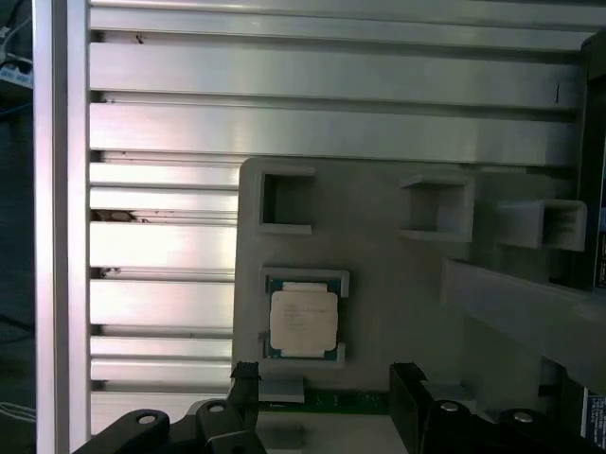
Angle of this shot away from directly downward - 2 degrees
